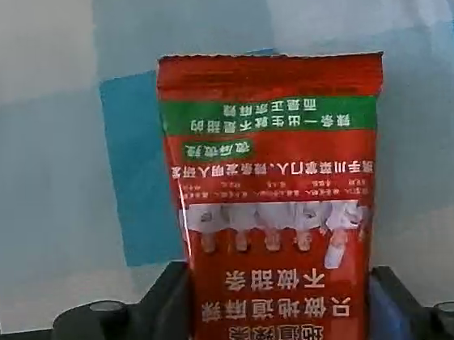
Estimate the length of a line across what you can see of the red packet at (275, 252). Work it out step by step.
Physical size ≈ 4.3 cm
Endpoints: (186, 253), (368, 251)
Apparent size = √((368 − 186)² + (253 − 251)²) = 182 px
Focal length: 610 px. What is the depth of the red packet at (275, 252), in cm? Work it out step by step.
Distance = focal length × physical size ÷ apparent size = 610 × 4.3 ÷ 182 = 14.4 cm
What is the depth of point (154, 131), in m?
0.170
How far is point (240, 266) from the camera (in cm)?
13.8
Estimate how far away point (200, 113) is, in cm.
14.8
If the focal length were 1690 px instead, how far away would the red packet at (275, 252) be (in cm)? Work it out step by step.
Distance = focal length × physical size ÷ apparent size = 1690 × 4.3 ÷ 182 = 39.9 cm
